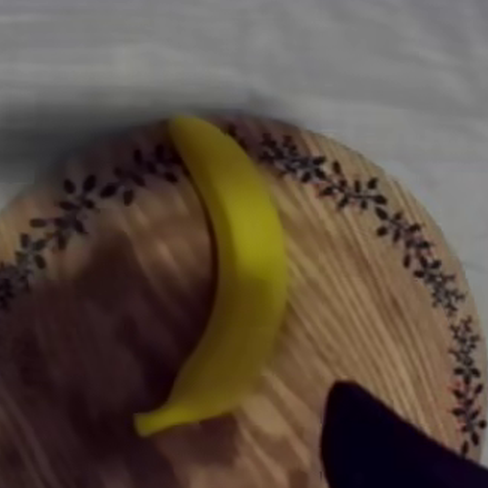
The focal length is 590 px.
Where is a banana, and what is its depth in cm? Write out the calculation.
Position in the image: (243, 276)
Opposite edges: (205, 419), (236, 142)
Size in the image = √((236 - 205)² + (419 - 142)²) = 279 px
True size ≈ 12.5 cm
Distance = focal length × true size / size in the image = 590 × 12.5 / 279 = 26.4 cm
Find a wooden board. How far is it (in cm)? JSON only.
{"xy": [370, 352], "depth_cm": 29.3}
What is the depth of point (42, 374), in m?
0.26
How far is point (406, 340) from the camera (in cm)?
29.4
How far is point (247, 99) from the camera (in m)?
0.29
